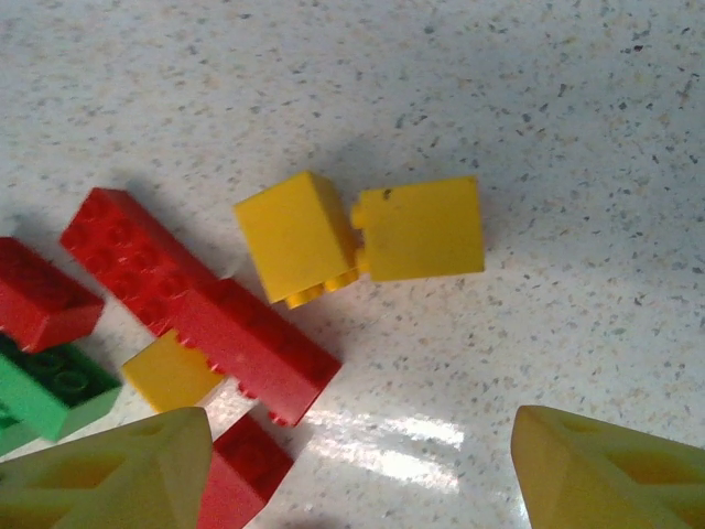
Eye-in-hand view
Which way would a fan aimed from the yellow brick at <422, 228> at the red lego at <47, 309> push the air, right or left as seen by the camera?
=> Left
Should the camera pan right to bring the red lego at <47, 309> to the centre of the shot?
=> No
